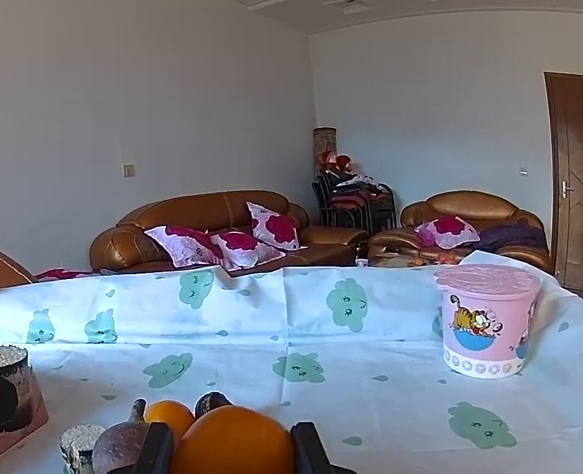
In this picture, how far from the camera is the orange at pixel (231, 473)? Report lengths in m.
It's roughly 0.09 m from the lens.
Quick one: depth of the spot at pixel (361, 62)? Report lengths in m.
I'd say 4.35 m.
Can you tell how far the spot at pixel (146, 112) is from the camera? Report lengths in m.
About 2.91 m from the camera.
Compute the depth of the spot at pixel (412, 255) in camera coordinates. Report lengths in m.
I'd estimate 3.11 m.
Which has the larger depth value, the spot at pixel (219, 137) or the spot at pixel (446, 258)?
That would be the spot at pixel (219, 137).
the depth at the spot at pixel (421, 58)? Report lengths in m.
Maybe 3.99 m.
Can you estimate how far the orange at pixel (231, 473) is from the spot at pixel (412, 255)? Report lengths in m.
I get 3.17 m.
